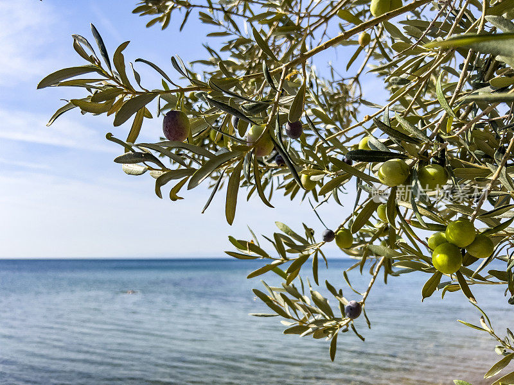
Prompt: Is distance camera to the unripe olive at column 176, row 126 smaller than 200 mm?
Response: no

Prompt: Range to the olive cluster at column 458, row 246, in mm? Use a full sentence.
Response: Along the camera's viewing axis, the olive cluster at column 458, row 246 is 368 mm out.

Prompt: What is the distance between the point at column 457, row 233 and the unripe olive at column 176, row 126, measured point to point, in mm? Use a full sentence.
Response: The distance from the point at column 457, row 233 to the unripe olive at column 176, row 126 is 195 mm.

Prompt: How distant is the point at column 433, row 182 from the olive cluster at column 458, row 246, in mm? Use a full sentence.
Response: The actual distance between the olive cluster at column 458, row 246 and the point at column 433, row 182 is close to 42 mm.

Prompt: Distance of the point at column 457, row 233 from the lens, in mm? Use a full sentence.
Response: The camera is separated from the point at column 457, row 233 by 364 mm.

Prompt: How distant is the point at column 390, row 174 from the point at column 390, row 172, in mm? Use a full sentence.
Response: The distance of the point at column 390, row 172 from the point at column 390, row 174 is about 1 mm.

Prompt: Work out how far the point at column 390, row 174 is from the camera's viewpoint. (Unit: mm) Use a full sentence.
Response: The distance between the camera and the point at column 390, row 174 comes out to 365 mm.

